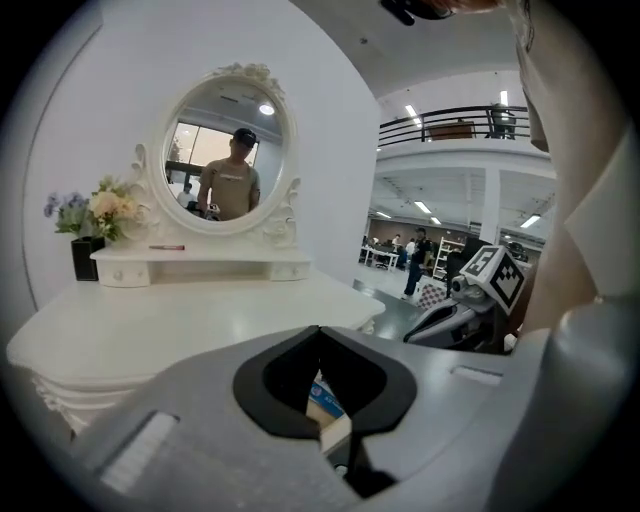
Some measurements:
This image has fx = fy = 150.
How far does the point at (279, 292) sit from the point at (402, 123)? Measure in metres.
4.09
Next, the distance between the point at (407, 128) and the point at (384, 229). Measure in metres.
3.15
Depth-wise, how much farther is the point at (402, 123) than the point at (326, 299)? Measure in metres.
1.96
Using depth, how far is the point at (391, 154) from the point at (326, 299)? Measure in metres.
3.35
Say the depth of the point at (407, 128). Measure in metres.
2.44
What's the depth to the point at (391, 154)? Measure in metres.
2.59
